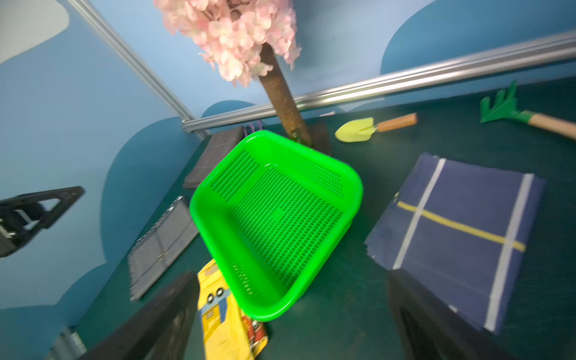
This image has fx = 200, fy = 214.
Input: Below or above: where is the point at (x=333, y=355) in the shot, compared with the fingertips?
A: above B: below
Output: B: below
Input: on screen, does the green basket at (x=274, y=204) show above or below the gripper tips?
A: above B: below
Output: A: above
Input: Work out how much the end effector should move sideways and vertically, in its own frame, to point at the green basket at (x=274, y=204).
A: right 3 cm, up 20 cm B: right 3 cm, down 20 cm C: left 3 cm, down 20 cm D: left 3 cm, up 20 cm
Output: C: left 3 cm, down 20 cm
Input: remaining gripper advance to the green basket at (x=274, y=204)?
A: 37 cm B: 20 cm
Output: A: 37 cm
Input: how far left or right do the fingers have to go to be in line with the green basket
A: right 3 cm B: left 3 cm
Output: B: left 3 cm
